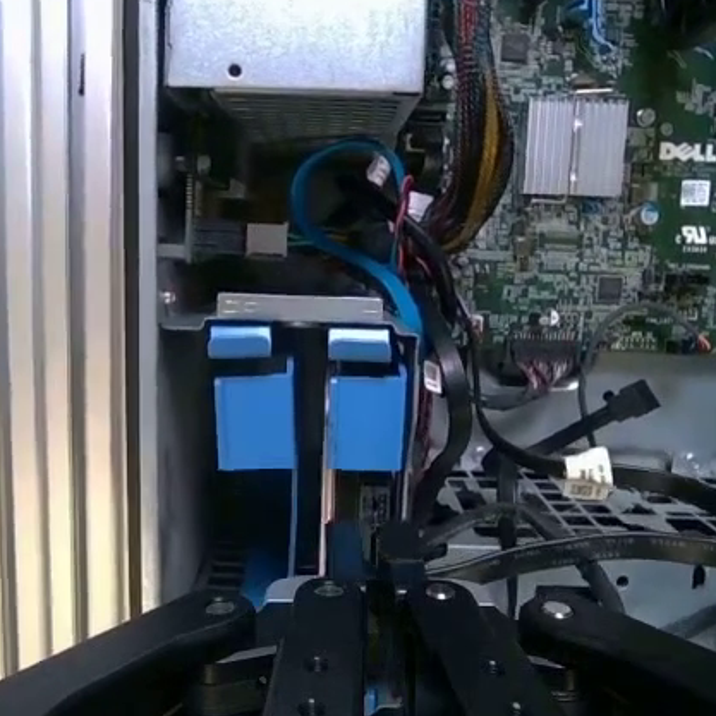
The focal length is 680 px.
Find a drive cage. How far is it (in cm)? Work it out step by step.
Location: (279, 309)
Edges: (213, 451), (415, 434)
Size in the image = √((415 − 213)² + (451 − 434)²) = 203 px
Actual size ≈ 5.5 cm
Distance = focal length × actual size / size in the image = 680 × 5.5 / 203 = 18.4 cm
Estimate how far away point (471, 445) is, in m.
0.332
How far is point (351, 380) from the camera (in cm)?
18.1
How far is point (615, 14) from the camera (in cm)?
29.4
